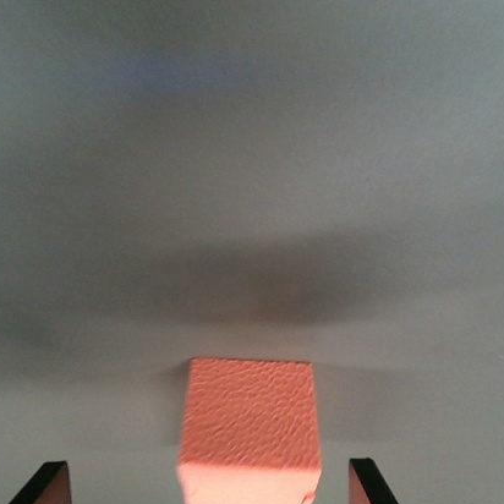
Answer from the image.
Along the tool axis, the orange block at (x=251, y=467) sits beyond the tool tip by 4.1cm.
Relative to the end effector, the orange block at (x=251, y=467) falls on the right.
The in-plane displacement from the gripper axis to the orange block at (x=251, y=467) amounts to 1.5cm to the right and 2.1cm down.
